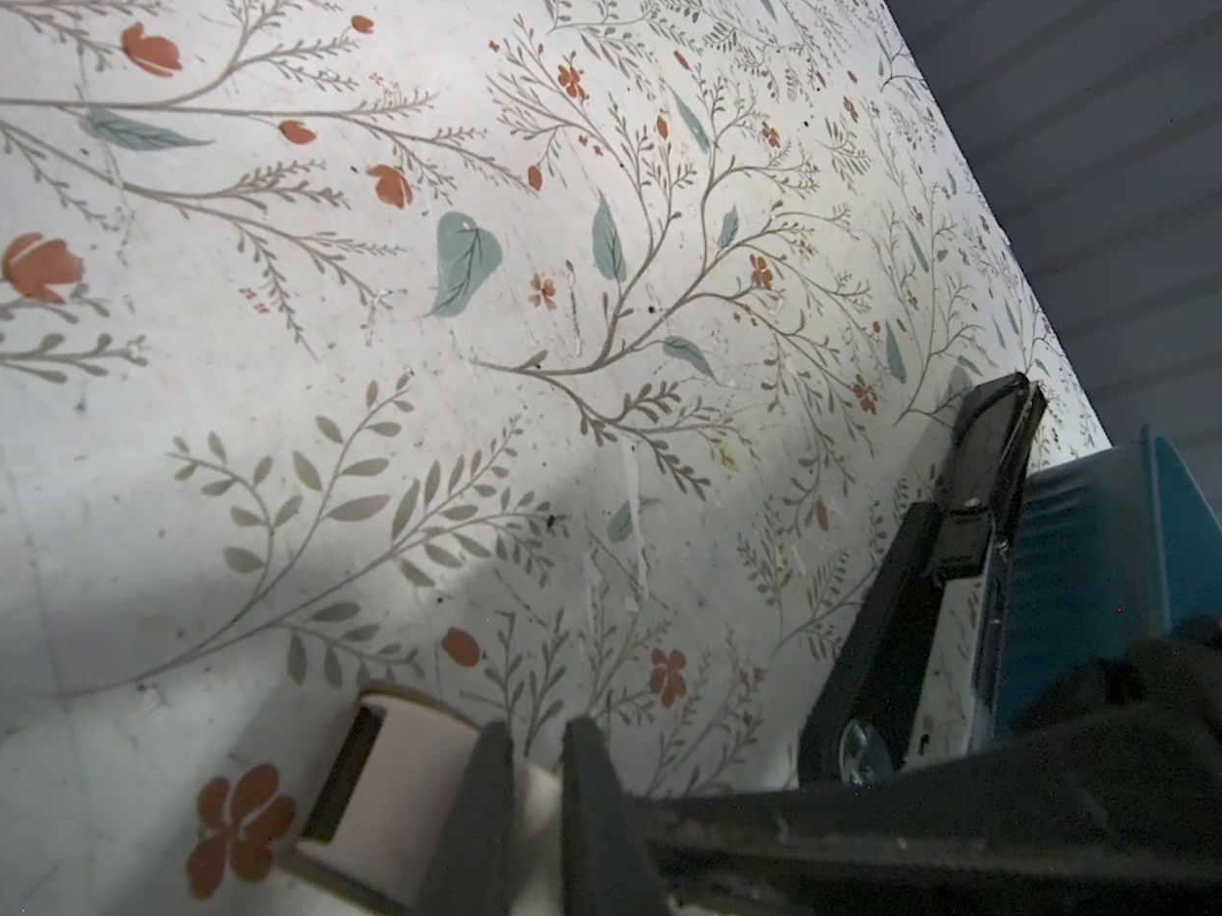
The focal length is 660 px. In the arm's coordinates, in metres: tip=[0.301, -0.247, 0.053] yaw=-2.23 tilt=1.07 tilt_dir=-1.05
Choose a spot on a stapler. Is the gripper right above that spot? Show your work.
Stapler: pixel (399, 799)
Spot straight below the gripper: (402, 760)
Offset right in the image ≈ -0.012 m
Offset up in the image ≈ -0.004 m
Image right, in the arm's axes = (cos(yaw), sin(yaw)) = (cos(-2.23), sin(-2.23)) = (-0.612, -0.790)
Image up, in the arm's axes = (-sin(yaw), cos(yaw)) = (0.790, -0.612)
Move = offset right · image right + offset up · image up = -0.012 · (-0.612, -0.790) + (-0.004) · (0.790, -0.612) = (0.004, 0.012) m
Target = tip + move = (0.301, -0.247) + (0.004, 0.012) = (0.305, -0.235) m
Distance to move = √(0.004² + 0.012²) = 0.013 m
Lined up (within 0.02 m)? 0.013 < 0.02, so yes
